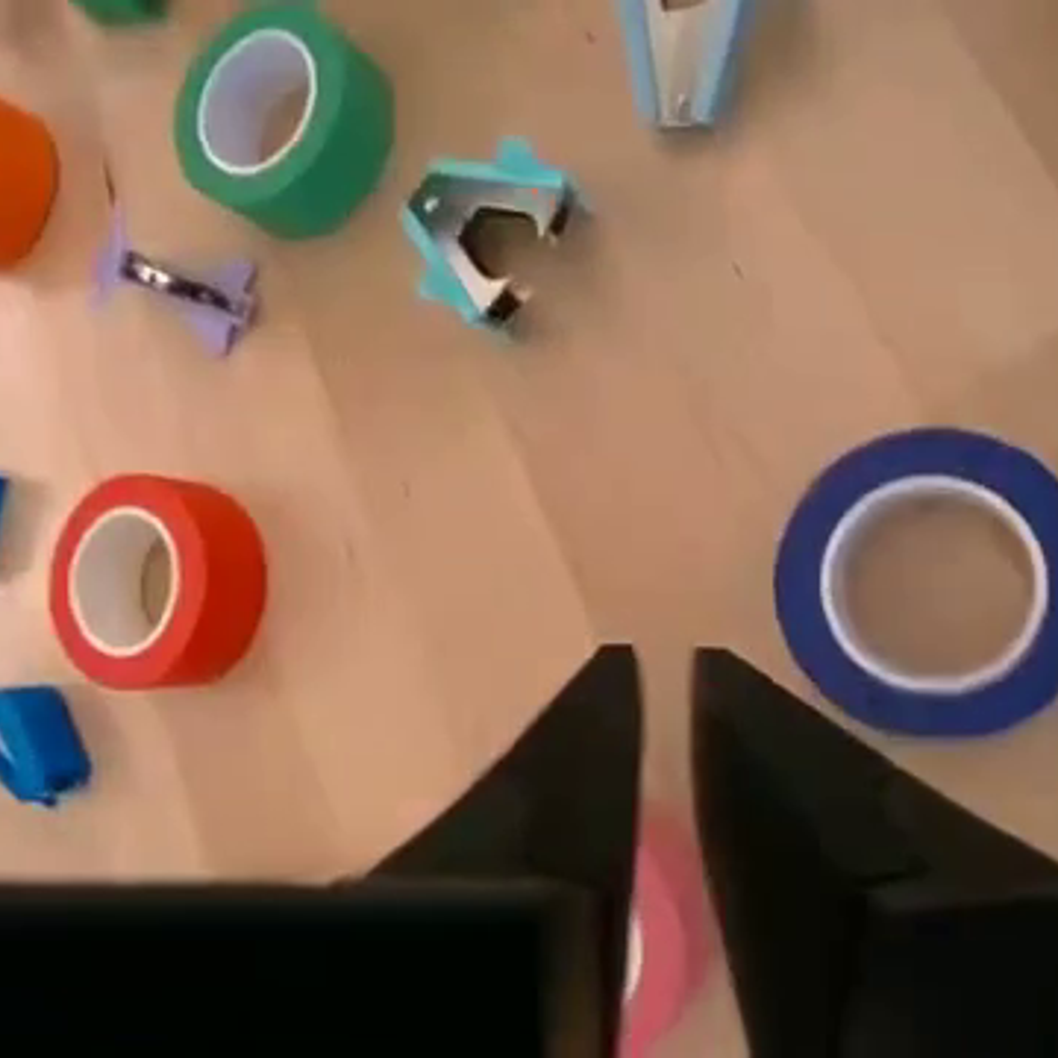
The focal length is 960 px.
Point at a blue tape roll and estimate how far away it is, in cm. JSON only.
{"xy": [915, 465], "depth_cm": 19.6}
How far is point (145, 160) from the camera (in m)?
0.321
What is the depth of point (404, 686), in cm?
26.1
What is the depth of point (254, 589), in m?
0.279
